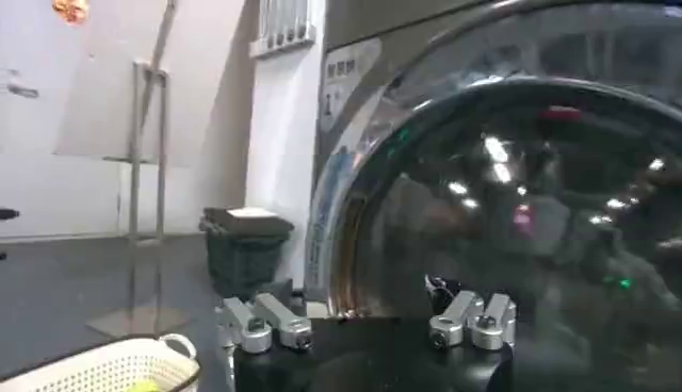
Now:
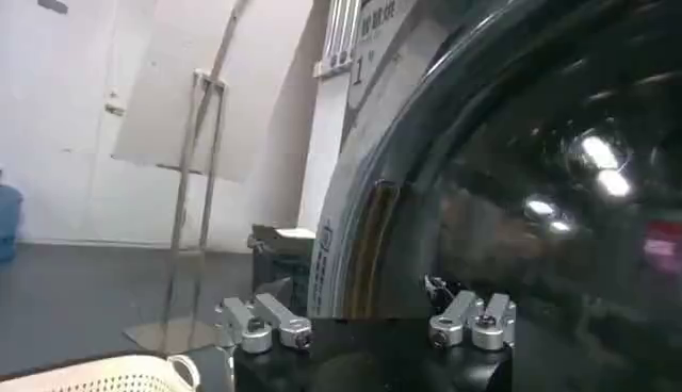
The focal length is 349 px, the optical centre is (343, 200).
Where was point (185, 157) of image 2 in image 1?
[133, 149]
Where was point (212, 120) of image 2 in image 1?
[157, 110]
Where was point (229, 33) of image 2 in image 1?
[166, 20]
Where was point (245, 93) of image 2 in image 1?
[187, 80]
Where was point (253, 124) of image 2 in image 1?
[197, 110]
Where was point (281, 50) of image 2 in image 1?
[220, 35]
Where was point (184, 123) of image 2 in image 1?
[129, 114]
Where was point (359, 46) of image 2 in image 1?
[326, 86]
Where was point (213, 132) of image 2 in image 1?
[159, 122]
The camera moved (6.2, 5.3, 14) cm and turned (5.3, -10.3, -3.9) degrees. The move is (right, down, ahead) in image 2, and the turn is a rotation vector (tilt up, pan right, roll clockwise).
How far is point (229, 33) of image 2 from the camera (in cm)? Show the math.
In image 1: (166, 20)
Lens distortion: small
Corrected for the turn = (166, 20) rotated by (-5.3, 10.3, 3.9) degrees = (254, 61)
Disparity in y = 61 - 33 = 28 px
Pixels from centre = 61 - 200 = -139 px
Depth = (focal length × move down - pixels from centre × move ahead) / disparity = (349 × 5.3 - (-139) × 14) / 28 = (1849.7 - (-1946)) / 28 = 3795.7 / 28 = 135.6 cm
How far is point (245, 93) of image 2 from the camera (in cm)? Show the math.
In image 1: (187, 80)
Lens distortion: small
Corrected for the turn = (187, 80) rotated by (-5.3, 10.3, 3.9) degrees = (267, 114)
Disparity in x = 267 - 245 = 22 px
Pixels from centre = 267 - 343 = -76 px
Depth = (focal length × move right - pixels from centre × move ahead) / disparity = (349 × 6.2 - (-76) × 14) / 22 = (2163.8 - (-1064)) / 22 = 3227.8 / 22 = 146.7 cm
